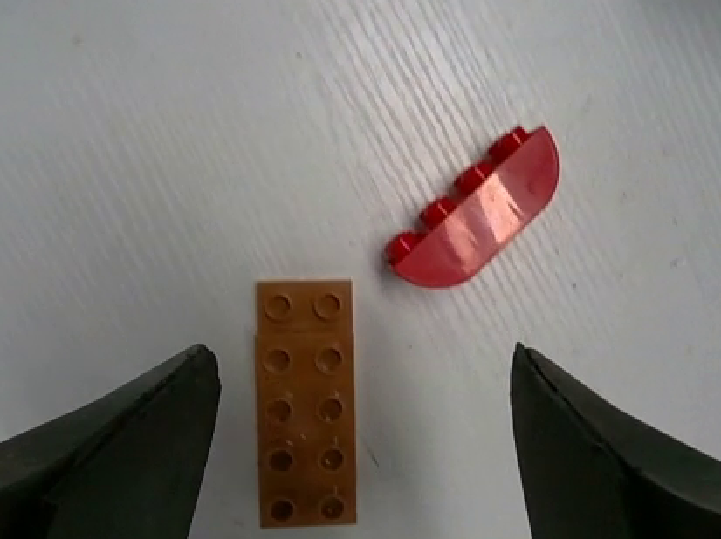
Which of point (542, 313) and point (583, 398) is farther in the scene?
point (542, 313)

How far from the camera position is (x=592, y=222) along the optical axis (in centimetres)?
23.9

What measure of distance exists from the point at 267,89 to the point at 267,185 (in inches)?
1.26

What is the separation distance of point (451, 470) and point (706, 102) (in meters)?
0.160

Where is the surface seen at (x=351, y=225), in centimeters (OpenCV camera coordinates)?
(-0.3, -1.5, 23.5)

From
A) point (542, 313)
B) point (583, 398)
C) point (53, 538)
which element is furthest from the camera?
point (542, 313)

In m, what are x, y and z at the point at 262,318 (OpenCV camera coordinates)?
(-0.032, 0.016, 0.225)

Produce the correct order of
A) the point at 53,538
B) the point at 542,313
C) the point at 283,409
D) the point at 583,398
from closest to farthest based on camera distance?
the point at 53,538 < the point at 583,398 < the point at 283,409 < the point at 542,313

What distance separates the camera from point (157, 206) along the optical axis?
0.233 m

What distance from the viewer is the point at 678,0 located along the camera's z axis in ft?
0.773

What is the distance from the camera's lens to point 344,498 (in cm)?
21.9

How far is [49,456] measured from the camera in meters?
0.086

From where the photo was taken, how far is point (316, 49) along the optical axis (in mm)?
232

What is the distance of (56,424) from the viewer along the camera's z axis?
0.100 metres

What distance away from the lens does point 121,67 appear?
0.755 feet

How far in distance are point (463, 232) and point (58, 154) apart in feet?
0.446

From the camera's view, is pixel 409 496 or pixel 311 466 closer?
pixel 311 466

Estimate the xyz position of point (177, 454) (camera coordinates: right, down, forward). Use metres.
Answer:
(-0.033, 0.033, 0.124)

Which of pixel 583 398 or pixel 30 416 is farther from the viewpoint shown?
pixel 30 416

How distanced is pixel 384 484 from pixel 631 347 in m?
0.101

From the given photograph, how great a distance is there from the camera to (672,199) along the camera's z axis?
0.785 ft

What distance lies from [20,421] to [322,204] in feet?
0.414

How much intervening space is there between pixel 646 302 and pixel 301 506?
0.458ft
